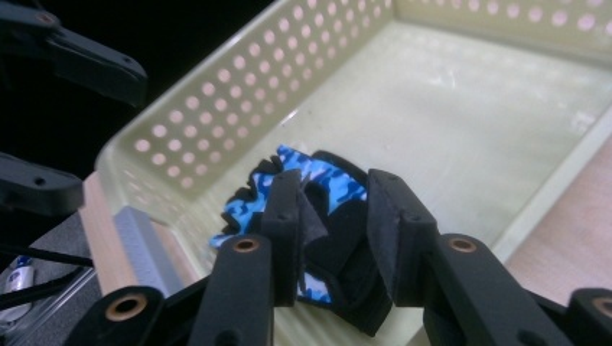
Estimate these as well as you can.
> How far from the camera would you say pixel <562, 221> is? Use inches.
6.4
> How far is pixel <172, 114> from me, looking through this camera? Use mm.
219
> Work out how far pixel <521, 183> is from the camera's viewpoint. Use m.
0.180
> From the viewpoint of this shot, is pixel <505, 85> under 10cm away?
no
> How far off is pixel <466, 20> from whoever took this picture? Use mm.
254
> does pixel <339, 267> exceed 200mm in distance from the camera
no
